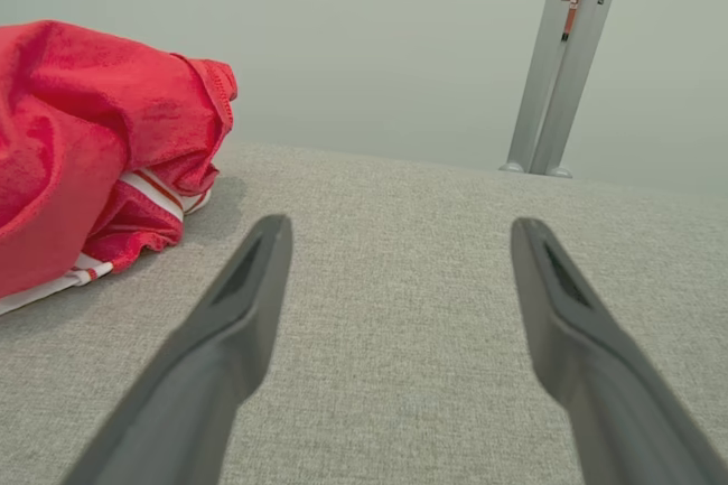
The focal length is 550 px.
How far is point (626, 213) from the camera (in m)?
0.41
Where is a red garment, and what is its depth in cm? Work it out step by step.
Pixel: (93, 120)
Opposite edges: (12, 293), (79, 27)
Size in pixels = sqrt((79 - 12)^2 + (293 - 27)^2) = 274 px
Actual size ≈ 13.3 cm
Depth = focal length * actual size / size in pixels = 550 * 13.3 / 274 = 26.7 cm
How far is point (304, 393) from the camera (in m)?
0.23
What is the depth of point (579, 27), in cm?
67.8
